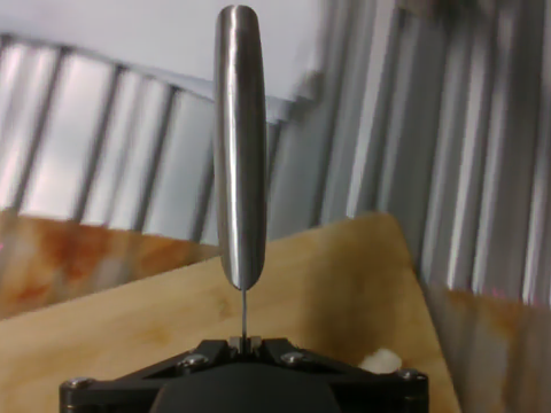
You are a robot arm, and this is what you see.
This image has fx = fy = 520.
Estimate depth: pixel [517, 305]. Use millimetres. -> around 389 mm
depth from camera for pixel [7, 262]
Use millimetres. -> around 334 mm
Tell me the distance between the camera and pixel [445, 244]. Use millimetres. -> around 388 mm
What depth does the camera see pixel [111, 75] at? Use millimetres. -> around 365 mm
depth from camera for pixel [72, 220]
Use millimetres. -> around 345 mm
Give an estimate of the distance between pixel [517, 305] and pixel [7, 262]. Use millimetres. -> around 358 mm
How much distance separates the camera from pixel [294, 277]? Use millimetres. -> around 345 mm
